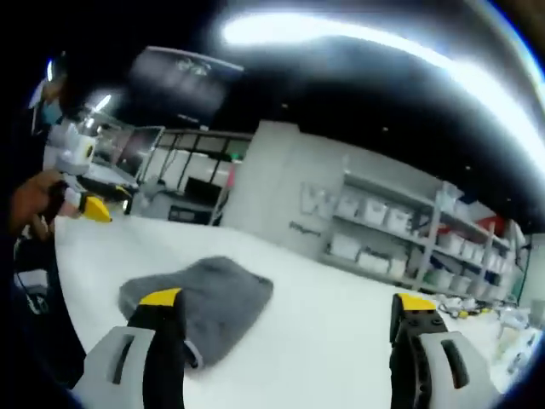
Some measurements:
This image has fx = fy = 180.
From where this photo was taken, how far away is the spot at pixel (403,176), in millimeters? About 2638 mm.
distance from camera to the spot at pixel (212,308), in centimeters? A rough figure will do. About 24 cm.
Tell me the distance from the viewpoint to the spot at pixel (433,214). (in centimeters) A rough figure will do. About 217 cm.
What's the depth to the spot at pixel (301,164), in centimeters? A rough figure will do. About 301 cm.
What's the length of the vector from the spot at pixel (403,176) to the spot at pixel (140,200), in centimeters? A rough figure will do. About 423 cm.
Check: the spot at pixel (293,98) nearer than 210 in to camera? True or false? True.
